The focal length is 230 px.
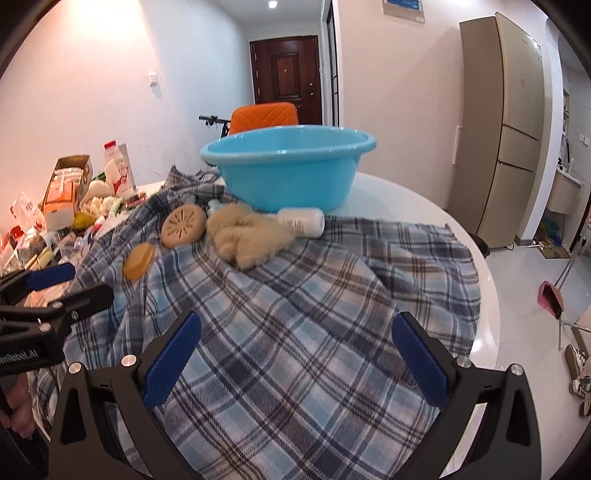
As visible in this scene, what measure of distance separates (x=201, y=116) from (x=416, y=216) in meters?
1.59

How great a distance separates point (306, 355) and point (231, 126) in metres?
1.18

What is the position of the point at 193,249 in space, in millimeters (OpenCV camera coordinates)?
(-143, 4, 299)

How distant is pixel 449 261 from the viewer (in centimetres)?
25.4

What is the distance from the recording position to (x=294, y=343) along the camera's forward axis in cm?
17.7

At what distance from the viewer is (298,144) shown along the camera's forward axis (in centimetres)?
49.0

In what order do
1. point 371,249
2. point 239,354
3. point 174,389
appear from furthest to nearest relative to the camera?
point 371,249 → point 239,354 → point 174,389

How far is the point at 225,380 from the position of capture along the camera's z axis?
0.16 meters

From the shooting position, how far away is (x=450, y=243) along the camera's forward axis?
26.5 cm

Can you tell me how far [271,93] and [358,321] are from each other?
4.29 metres

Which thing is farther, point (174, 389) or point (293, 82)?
point (293, 82)

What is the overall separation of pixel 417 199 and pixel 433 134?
1.43 meters

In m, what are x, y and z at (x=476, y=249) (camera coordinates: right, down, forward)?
(0.281, 0.004, 0.268)

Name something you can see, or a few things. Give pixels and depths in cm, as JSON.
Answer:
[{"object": "orange chair", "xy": [264, 116], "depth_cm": 101.4}, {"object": "amber soap bar", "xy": [139, 261], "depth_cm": 25.7}, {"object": "milk carton", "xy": [118, 170], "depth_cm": 49.0}, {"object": "light blue basin", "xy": [288, 174], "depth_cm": 28.2}, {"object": "plaid cloth", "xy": [296, 314], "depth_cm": 20.8}]

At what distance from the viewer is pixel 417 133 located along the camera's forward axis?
1.35m

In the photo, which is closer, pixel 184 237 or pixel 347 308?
pixel 347 308

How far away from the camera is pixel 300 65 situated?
3.02 m

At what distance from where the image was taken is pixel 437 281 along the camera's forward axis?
0.719 feet
